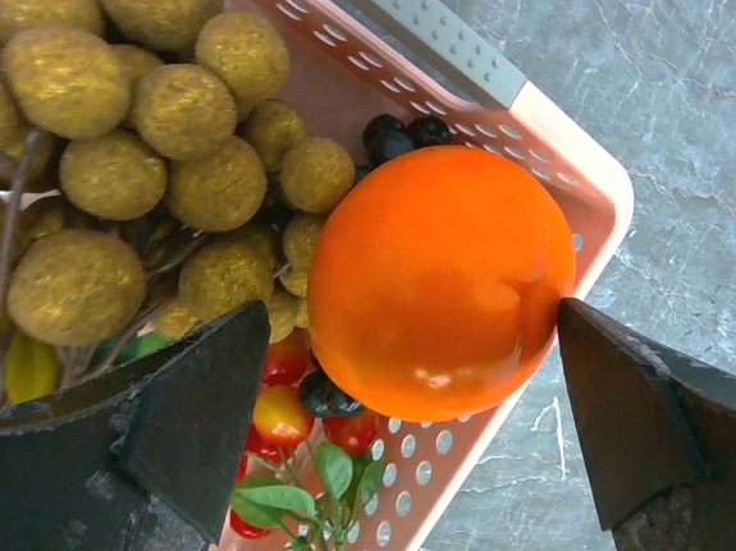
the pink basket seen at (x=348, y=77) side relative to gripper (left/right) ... left
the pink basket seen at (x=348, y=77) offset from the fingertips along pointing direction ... 10 centimeters
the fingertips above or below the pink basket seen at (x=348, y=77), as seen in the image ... below
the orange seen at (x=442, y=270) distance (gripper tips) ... 3 centimeters
